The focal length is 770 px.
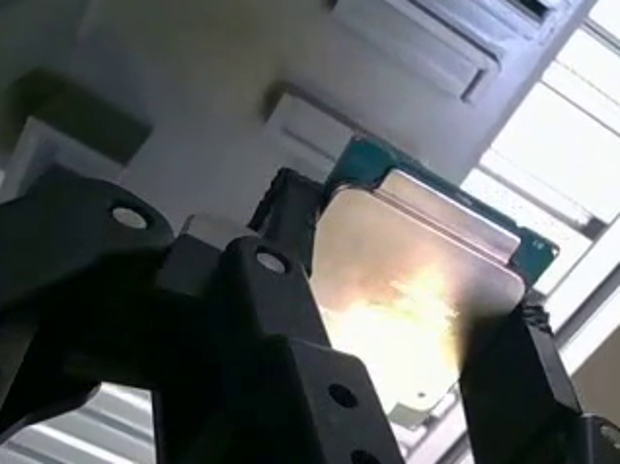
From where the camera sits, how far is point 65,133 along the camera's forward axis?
0.254 m

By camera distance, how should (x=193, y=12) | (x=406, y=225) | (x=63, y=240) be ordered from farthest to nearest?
(x=193, y=12) > (x=406, y=225) > (x=63, y=240)

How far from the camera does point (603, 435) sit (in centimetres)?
11.1

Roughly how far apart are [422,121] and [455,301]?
15.1 centimetres

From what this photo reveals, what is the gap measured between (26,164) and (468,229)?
17.3 cm

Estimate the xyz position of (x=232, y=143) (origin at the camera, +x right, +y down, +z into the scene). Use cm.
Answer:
(-2.8, -3.2, 29.2)

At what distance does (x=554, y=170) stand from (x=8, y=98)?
0.669 ft

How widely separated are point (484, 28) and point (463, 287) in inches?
5.96

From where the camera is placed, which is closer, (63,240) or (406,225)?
(63,240)

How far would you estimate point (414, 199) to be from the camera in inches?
5.29

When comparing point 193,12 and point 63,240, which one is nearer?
point 63,240

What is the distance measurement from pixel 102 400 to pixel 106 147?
5.76 inches

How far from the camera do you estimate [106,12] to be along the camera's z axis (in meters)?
0.274

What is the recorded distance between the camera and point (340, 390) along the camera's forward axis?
0.085 m

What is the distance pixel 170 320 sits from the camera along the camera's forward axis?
4.13 inches

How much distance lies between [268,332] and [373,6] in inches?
7.44

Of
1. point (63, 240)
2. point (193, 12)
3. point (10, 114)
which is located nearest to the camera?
point (63, 240)

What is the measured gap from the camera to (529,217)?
11.97 inches

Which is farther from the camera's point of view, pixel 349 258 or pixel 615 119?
pixel 615 119

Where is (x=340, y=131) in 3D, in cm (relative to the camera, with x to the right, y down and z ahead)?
(1.1, -3.5, 27.9)

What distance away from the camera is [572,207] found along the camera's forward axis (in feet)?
0.989

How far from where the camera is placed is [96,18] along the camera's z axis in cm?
27.5

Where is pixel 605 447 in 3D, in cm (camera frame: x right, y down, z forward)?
(4.4, 3.2, 10.9)
